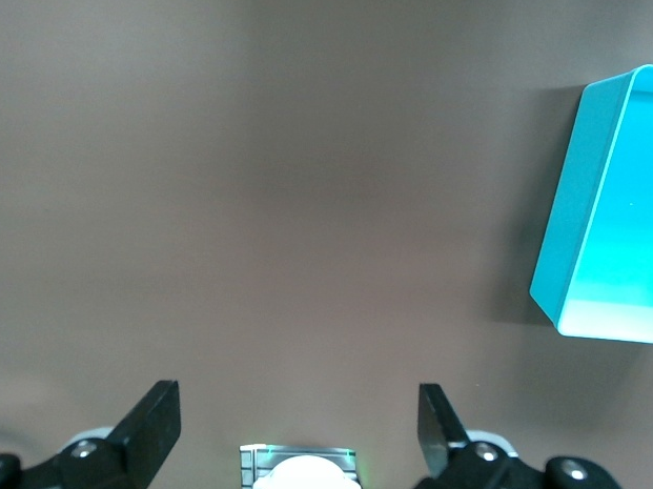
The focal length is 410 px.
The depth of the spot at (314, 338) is 63.0 centimetres.
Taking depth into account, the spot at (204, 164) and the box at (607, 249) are 58.6 centimetres apart.
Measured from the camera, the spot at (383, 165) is 55.2 centimetres away.
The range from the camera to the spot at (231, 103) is 53.0 centimetres.
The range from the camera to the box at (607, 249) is 58.3 centimetres.
